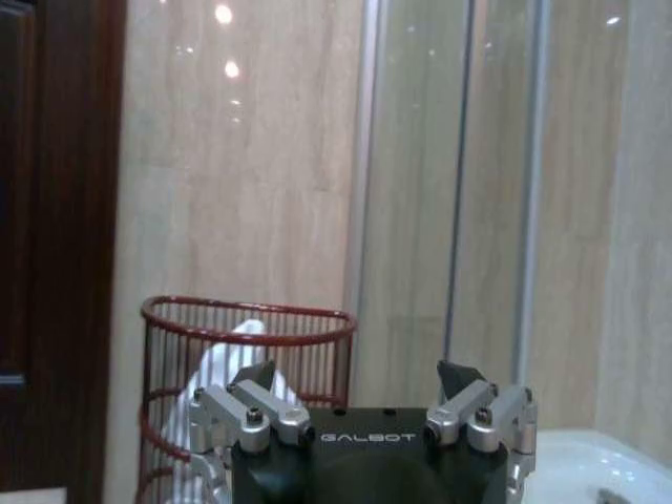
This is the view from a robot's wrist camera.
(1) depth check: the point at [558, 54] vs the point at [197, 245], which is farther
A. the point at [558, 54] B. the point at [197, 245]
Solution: A
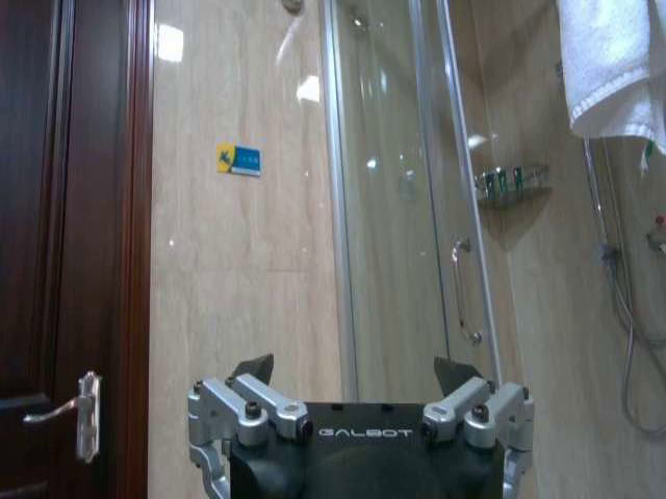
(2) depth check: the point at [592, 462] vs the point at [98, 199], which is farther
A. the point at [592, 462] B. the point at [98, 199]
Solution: A
